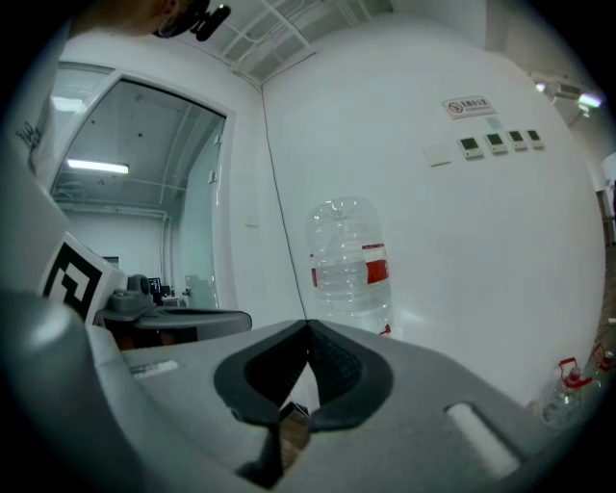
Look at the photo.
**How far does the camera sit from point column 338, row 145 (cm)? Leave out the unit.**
63.8

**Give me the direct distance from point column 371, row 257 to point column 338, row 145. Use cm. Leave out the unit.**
60.4

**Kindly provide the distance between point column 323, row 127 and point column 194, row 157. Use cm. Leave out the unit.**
279.9

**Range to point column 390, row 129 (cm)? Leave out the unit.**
49.3

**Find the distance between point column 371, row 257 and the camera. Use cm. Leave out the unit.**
36.8

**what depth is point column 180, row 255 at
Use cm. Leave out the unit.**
269.0

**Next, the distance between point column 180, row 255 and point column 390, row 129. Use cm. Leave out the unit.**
402.4

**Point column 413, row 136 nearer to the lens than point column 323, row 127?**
Yes

